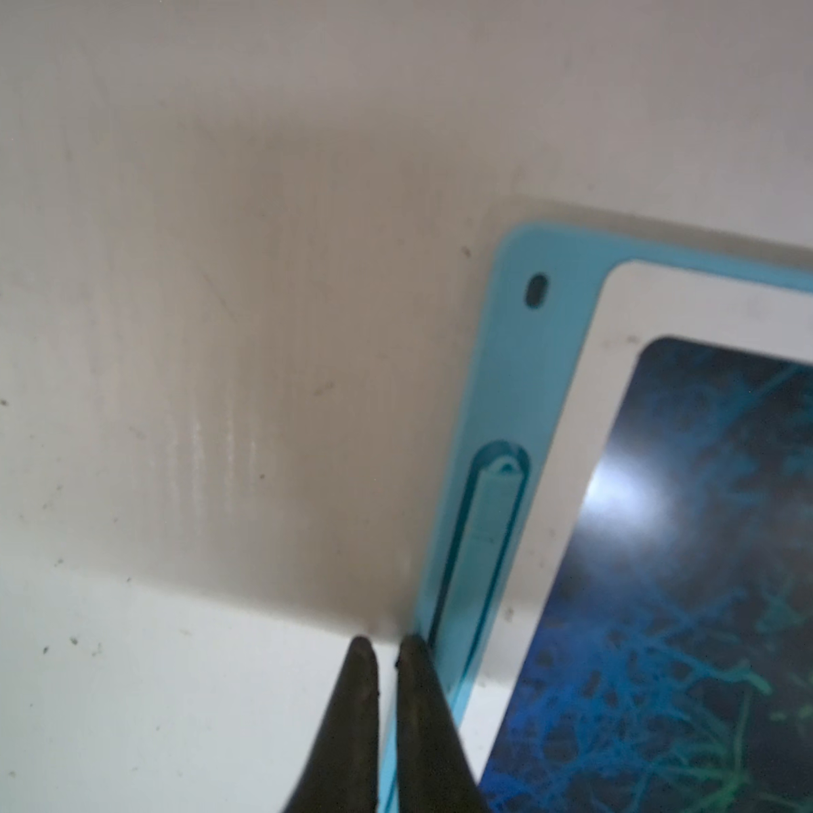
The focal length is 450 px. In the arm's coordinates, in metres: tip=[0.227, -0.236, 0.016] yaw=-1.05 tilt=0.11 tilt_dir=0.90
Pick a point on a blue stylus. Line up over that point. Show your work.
Blue stylus: at (486, 521)
Spot straight below the gripper: (392, 632)
Error right in the picture ~ 0.018 m
Error up in the picture ~ 0.031 m
Picture right, in the arm's axes = (cos(yaw), sin(yaw)) = (cos(-1.05), sin(-1.05)) = (0.498, -0.867)
Picture up, in the arm's axes = (-sin(yaw), cos(yaw)) = (0.867, 0.498)
Move = error right * picture right + error up * picture up = 0.018 * (0.498, -0.867) + 0.031 * (0.867, 0.498) = (0.036, 0.000) m
Goal = tip + move = (0.227, -0.236) + (0.036, 0.000) = (0.263, -0.236) m
Length of the move = sqrt(0.036**2 + 0.000**2) = 0.036 m
Lined up to begin with (within 0.02 m)? 0.036 >= 0.02, so no
